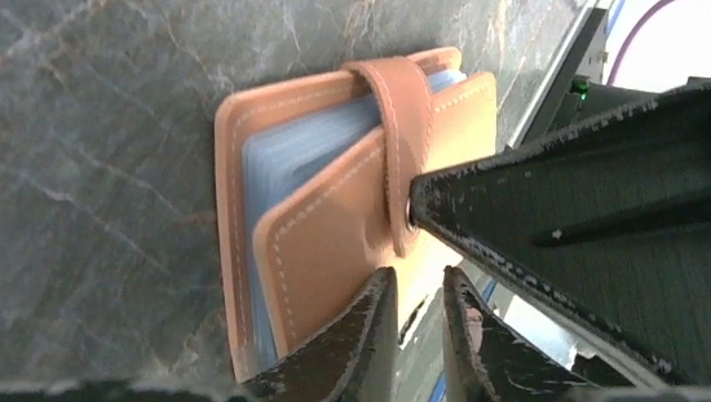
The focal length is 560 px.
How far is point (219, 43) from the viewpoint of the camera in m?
0.11

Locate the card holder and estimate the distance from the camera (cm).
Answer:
(319, 235), 11.9 cm

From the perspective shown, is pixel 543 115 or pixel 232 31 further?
pixel 543 115

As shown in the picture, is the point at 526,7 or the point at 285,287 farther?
the point at 526,7

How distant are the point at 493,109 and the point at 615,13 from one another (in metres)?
0.35

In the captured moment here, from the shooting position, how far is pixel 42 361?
9.6 centimetres

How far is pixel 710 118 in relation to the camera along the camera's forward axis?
11.2 centimetres

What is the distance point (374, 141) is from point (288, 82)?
23 mm

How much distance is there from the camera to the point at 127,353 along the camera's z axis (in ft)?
0.36

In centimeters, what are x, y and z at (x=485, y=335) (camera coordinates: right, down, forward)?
(2.2, 2.3, 9.2)

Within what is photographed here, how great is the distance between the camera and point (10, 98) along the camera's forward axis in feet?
0.27

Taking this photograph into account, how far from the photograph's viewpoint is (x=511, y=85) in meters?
0.26

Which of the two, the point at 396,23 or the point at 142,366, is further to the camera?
the point at 396,23

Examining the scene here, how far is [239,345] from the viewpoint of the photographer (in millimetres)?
129

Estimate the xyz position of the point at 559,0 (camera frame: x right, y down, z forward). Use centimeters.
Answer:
(11.3, -11.1, 29.9)

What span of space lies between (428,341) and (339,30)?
0.501 ft

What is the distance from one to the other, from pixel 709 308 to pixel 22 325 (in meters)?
0.12

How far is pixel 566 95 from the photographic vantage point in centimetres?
32.6
